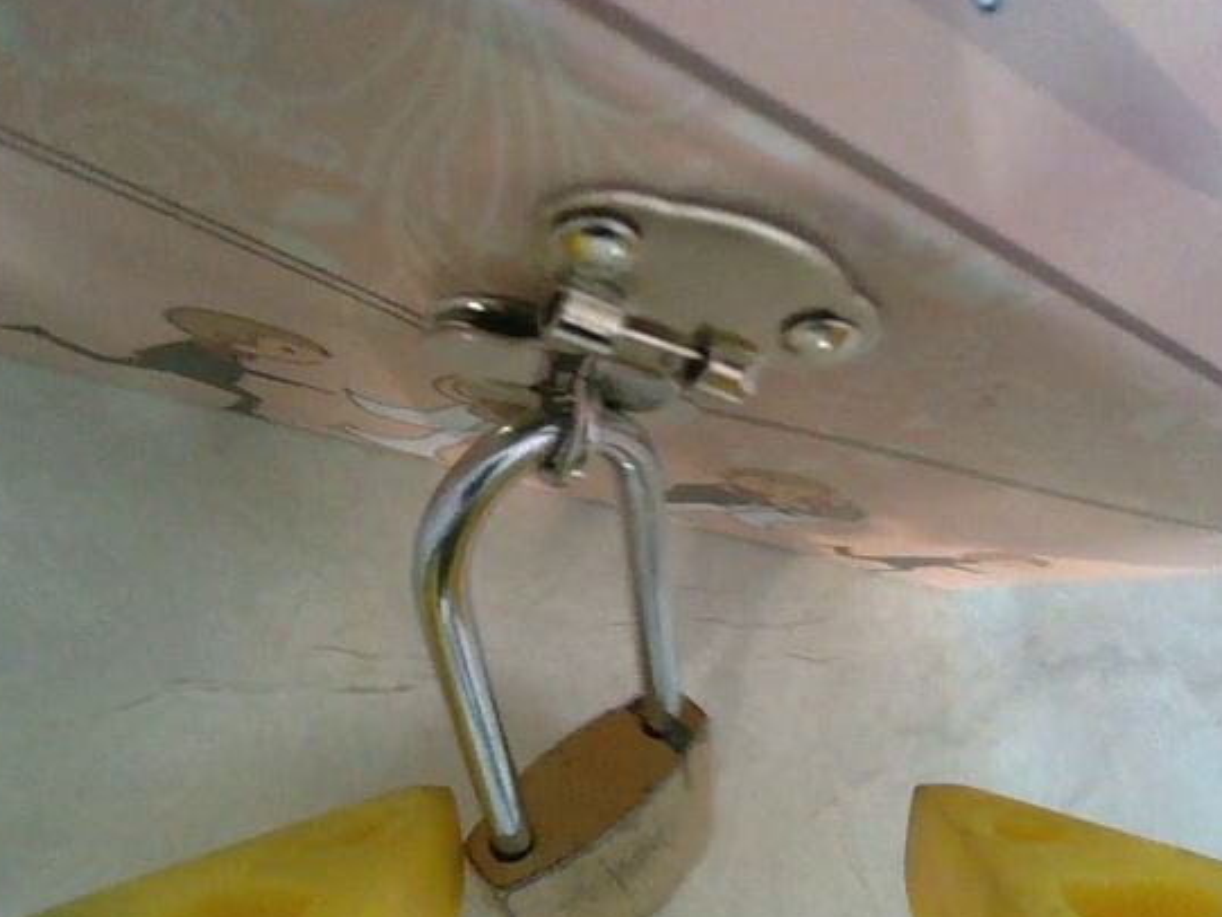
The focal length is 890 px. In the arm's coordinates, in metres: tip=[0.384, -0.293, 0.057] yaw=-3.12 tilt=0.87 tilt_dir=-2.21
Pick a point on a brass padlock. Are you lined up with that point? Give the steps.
Brass padlock: at (586, 841)
Where the gripper would land if lowered vertically: (681, 835)
Gap right in the picture ~ -0.012 m
Gap up in the picture ~ 0.001 m
Picture right, in the arm's axes = (cos(yaw), sin(yaw)) = (cos(-3.12), sin(-3.12)) = (-1.000, -0.022)
Picture up, in the arm's axes = (-sin(yaw), cos(yaw)) = (0.022, -1.000)
Move = gap right * picture right + gap up * picture up = -0.012 * (-1.000, -0.022) + 0.001 * (0.022, -1.000) = (0.012, -0.001) m
Goal = tip + move = (0.384, -0.293) + (0.012, -0.001) = (0.396, -0.294) m
Distance to move = sqrt(0.012**2 + (-0.001)**2) = 0.012 m
Lined up (within 0.02 m)? 0.012 < 0.02, so yes
